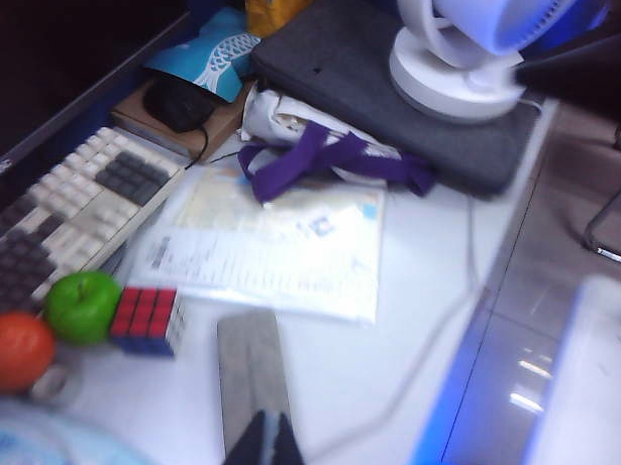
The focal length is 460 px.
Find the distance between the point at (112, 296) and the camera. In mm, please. Estimated at 484 millimetres.
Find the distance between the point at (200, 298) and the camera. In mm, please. Estimated at 547 millimetres.
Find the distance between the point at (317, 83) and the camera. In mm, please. Estimated at 656 millimetres.
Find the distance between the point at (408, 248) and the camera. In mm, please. Estimated at 589 millimetres.
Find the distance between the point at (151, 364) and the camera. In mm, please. Estimated at 500 millimetres.
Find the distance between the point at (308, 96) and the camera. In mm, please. Estimated at 660 millimetres.
